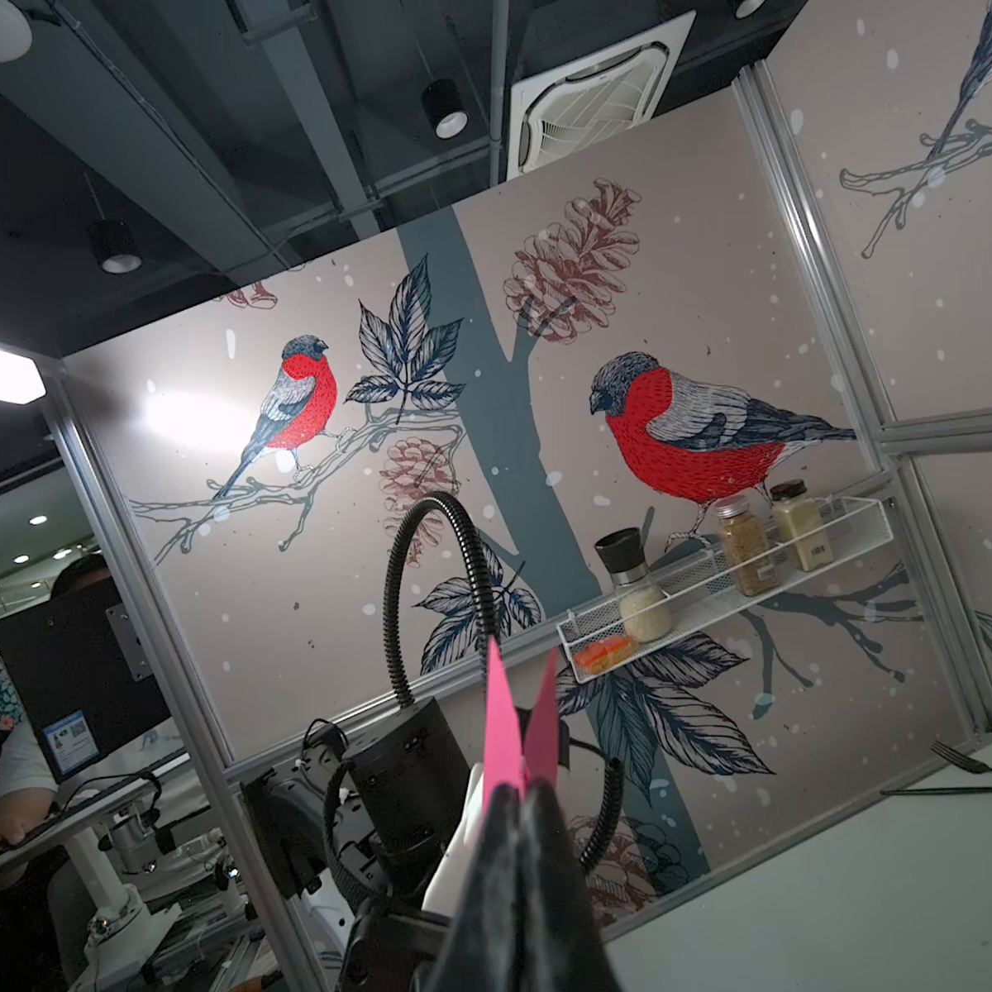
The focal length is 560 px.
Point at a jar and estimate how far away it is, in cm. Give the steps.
Location: (741, 528)
Edges: (729, 497), (762, 592)
Apparent span = sqrt((762 - 729)**2 + (592 - 497)**2) = 101 px
Physical span ~ 12.1 cm
Distance from the camera = focal length * physical span / apparent span = 560 * 12.1 / 101 = 67.1 cm
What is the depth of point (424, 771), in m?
0.281
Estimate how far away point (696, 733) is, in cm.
81.6
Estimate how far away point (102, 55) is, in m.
1.932
